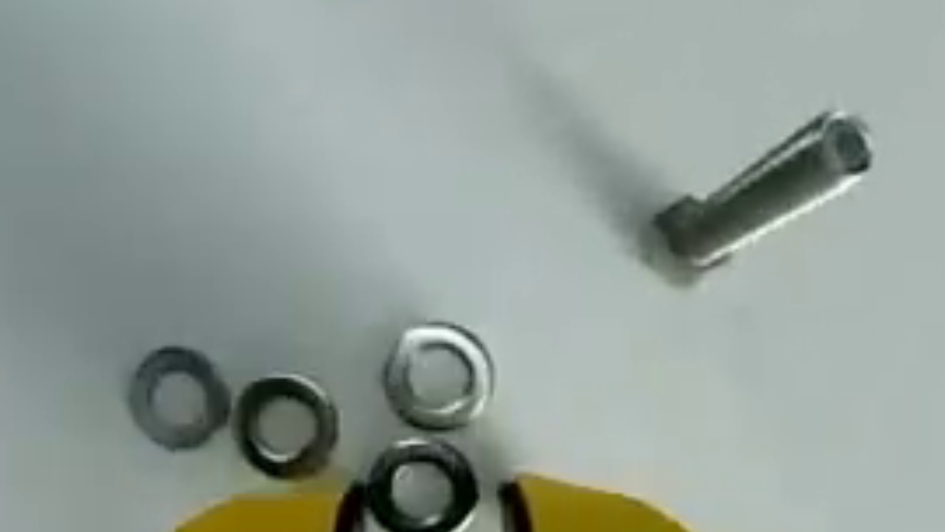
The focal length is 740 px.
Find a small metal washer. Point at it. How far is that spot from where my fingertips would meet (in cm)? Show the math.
Where the fingertips would meet: at (463, 461), depth ≈ 12.8 cm
Small metal washer: at (425, 341), depth ≈ 12.8 cm
Forward = object depth − fingertip depth = 12.8 − 12.8 = 0.0 cm
Right of the fingertips ≈ -0.7 cm
Down from the fingertips ≈ -2.3 cm
Distance = √(forward² + right² + down²) = √(0.0² + (-0.7)² + (-2.3)²) = 2.4 cm
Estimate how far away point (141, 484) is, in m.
0.120
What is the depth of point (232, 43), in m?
0.148
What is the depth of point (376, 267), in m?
0.133
